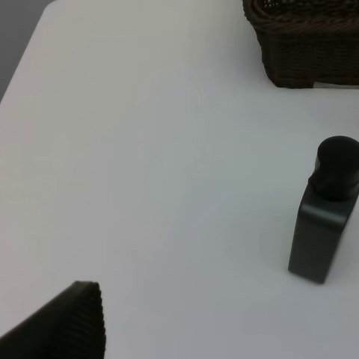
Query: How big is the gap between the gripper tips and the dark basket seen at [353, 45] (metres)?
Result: roughly 0.383 meters
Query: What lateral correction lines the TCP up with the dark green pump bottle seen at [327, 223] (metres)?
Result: 0.057 meters to the right
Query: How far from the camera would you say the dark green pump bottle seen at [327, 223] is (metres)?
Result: roughly 0.299 meters
